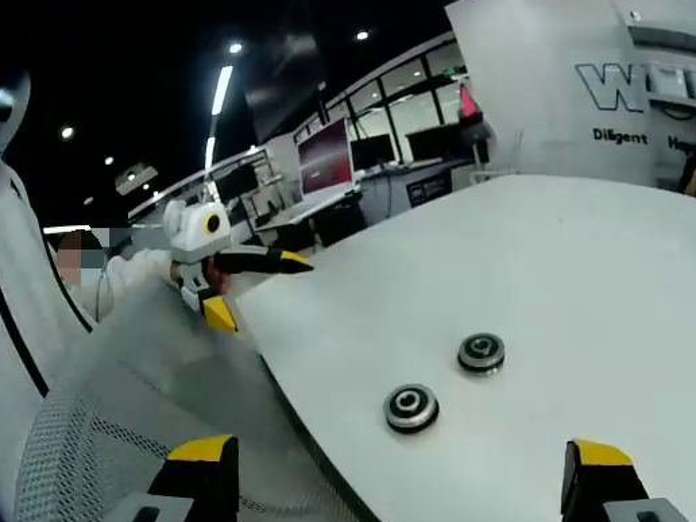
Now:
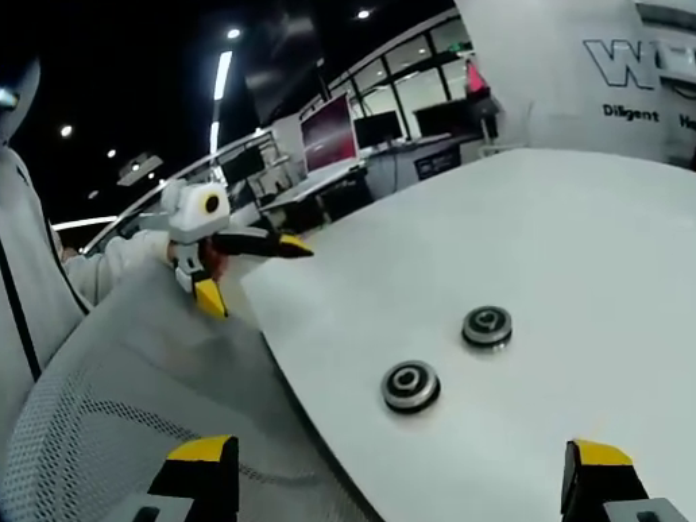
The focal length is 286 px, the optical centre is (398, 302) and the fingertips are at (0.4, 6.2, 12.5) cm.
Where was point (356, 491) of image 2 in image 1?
[359, 505]
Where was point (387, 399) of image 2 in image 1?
[389, 420]
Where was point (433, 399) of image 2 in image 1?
[433, 420]
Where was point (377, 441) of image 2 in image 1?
[380, 458]
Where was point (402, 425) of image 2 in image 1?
[404, 444]
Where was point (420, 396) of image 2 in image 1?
[421, 417]
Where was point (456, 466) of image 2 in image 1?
[456, 481]
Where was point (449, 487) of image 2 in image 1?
[450, 501]
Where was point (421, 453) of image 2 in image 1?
[423, 470]
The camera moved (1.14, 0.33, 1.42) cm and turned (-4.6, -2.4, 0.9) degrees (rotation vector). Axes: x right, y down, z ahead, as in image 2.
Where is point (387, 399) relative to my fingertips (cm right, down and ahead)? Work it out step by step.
Same point in image 1: (389, 420)
Lens distortion: small
Without the rotation = (389, 420) rotated by (4.6, 2.4, -0.9) degrees = (403, 394)
Parallax in x = 403 - 387 = 16 px
Pixels from centre = 403 - 398 = 5 px
Depth = (focal length * move right - pixels from centre * move ahead) / parallax = (286 * 1.14 - 5 * 1.42) / 16 = (326.04 - 7.1) / 16 = 318.94 / 16 = 19.9 cm
Right of the camera ~ -0.8 cm
Down from the camera ~ 7.1 cm
From the fingertips = (right, down, depth) - fingertips = (-0.8, 7.1, 19.9) - (0.4, 6.2, 12.5) = (-1.2, 0.9, 7.4) cm
Between the fingers? no
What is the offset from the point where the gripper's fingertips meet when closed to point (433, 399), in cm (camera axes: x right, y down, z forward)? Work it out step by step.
Same point in image 1: (433, 420)
Lens distortion: small
Without the rotation = (433, 420) rotated by (4.6, 2.4, -0.9) degrees = (446, 394)
Parallax in x = 446 - 433 = 13 px
Pixels from centre = 446 - 398 = 48 px
Depth = (focal length * move right - pixels from centre * move ahead) / parallax = (286 * 1.14 - 48 * 1.42) / 13 = (326.04 - 68.16) / 13 = 257.88 / 13 = 19.8 cm
Right of the camera ~ 2.5 cm
Down from the camera ~ 7.1 cm
From the fingertips = (right, down, depth) - fingertips = (2.5, 7.1, 19.8) - (0.4, 6.2, 12.5) = (2.1, 0.9, 7.3) cm
Between the fingers? no
